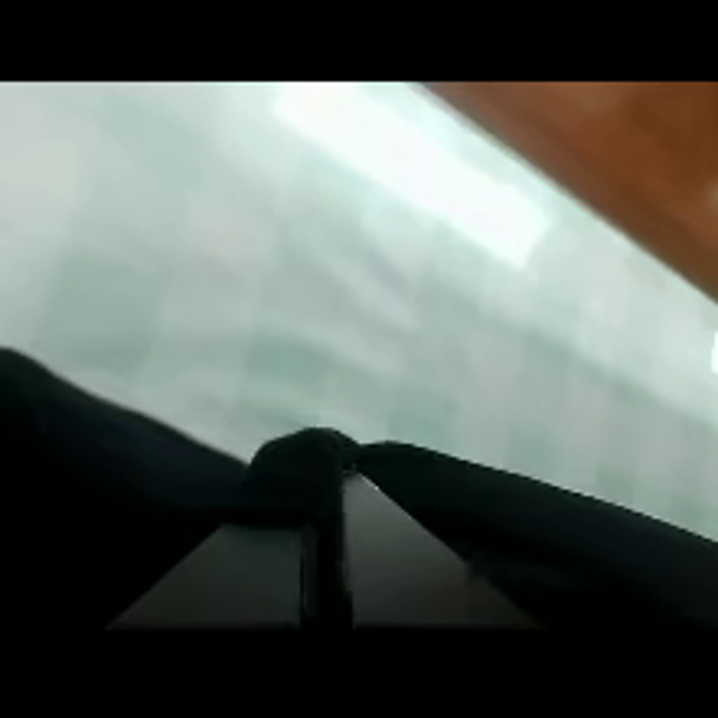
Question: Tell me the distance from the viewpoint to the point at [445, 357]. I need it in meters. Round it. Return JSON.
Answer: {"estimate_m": 0.37}

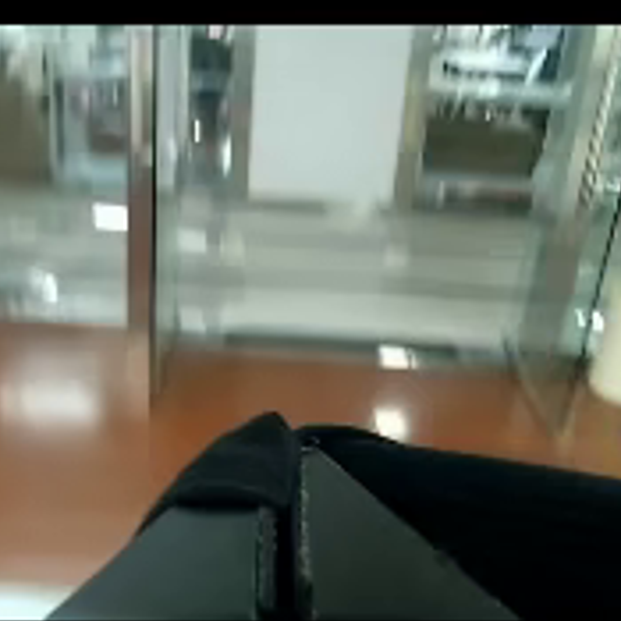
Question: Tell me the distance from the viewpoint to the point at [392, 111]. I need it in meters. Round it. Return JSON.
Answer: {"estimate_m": 1.05}

